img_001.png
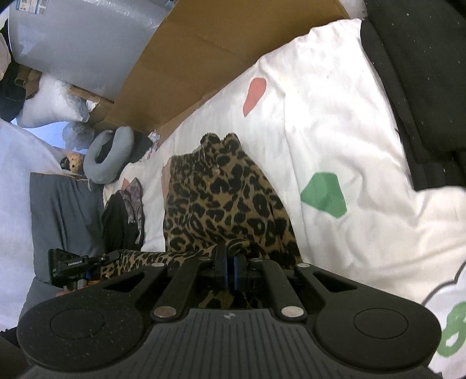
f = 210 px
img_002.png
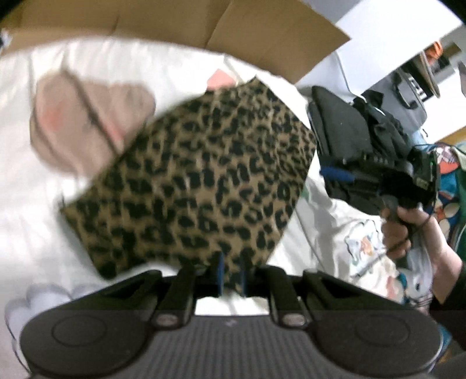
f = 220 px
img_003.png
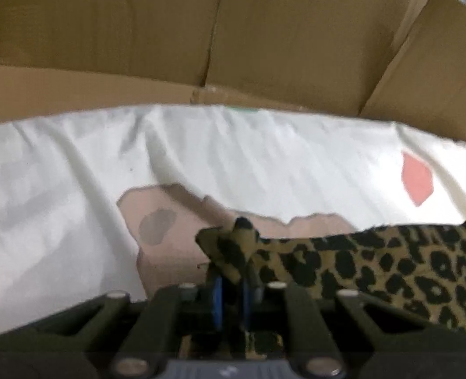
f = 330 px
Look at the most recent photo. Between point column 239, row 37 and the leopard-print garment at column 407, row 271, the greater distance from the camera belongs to point column 239, row 37.
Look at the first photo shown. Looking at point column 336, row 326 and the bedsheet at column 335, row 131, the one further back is the bedsheet at column 335, row 131.
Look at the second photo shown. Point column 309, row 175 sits 35.0 centimeters from the camera.
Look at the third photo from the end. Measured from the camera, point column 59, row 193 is 73.1 centimeters away.
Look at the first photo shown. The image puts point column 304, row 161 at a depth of 22.3 centimeters.
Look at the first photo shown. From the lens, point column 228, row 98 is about 40.6 centimeters away.
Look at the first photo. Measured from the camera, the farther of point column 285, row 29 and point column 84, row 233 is point column 84, row 233.
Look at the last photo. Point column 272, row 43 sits 30.9 centimeters from the camera.
